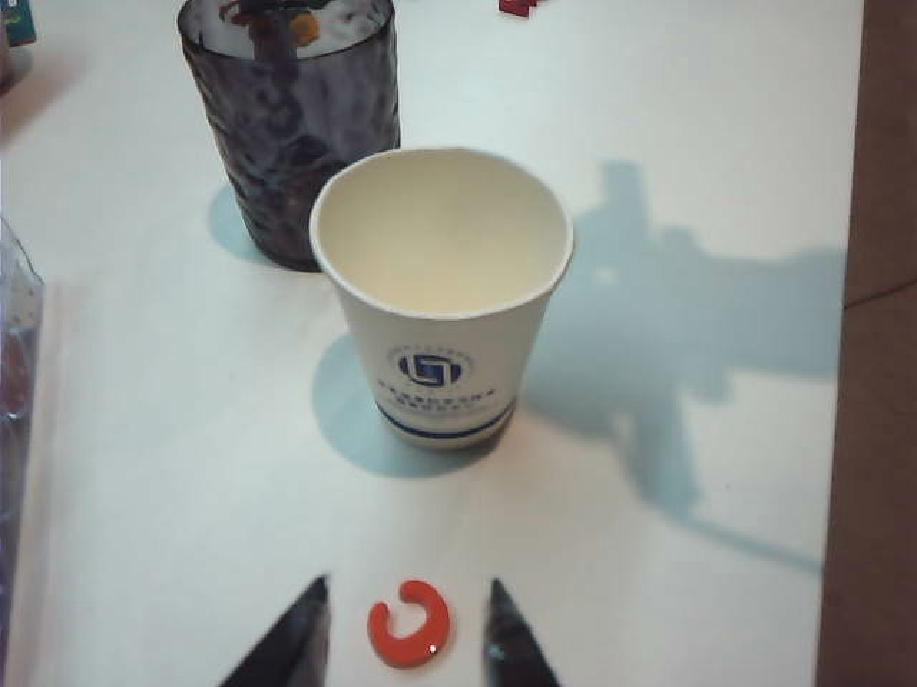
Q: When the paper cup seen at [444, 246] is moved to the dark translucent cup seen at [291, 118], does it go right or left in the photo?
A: left
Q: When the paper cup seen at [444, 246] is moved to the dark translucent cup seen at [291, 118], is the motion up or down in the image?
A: up
